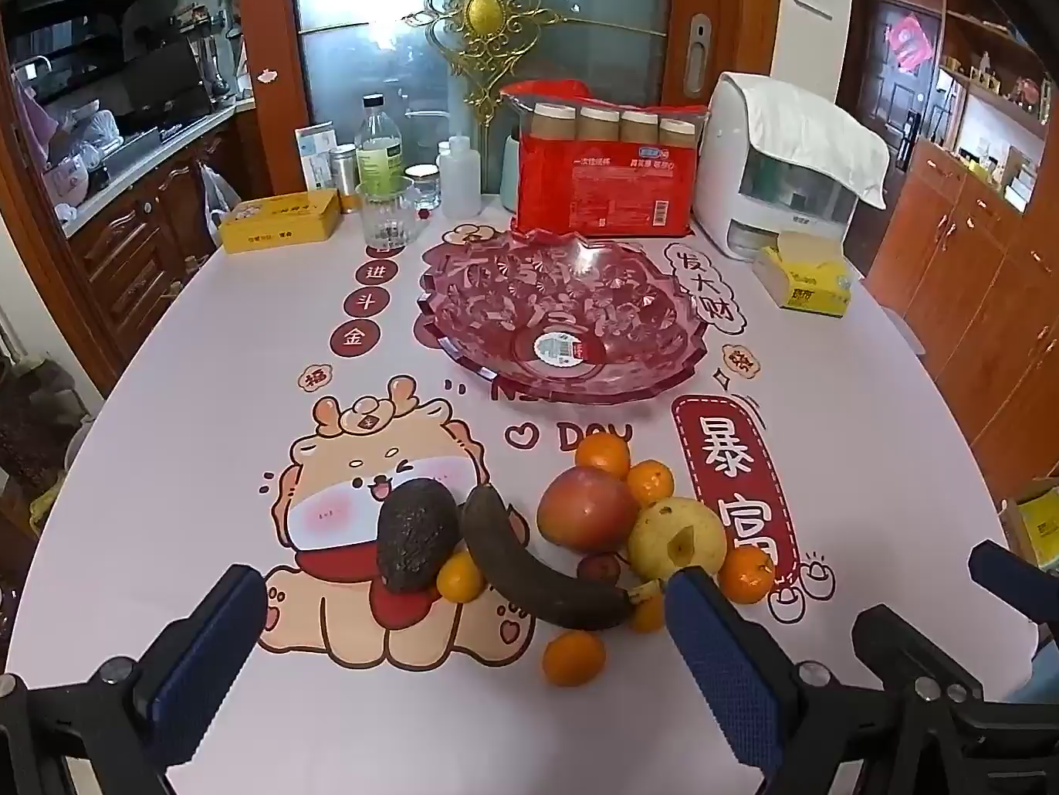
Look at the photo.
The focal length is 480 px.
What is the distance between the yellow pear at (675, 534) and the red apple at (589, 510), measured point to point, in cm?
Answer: Roughly 6.3 cm.
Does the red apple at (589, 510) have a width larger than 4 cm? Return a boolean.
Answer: True
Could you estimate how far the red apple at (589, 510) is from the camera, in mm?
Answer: Roughly 302 mm.
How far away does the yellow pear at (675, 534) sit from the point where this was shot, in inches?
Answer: Roughly 11.4 in.
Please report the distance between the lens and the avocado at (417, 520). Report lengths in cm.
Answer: Roughly 30.6 cm.
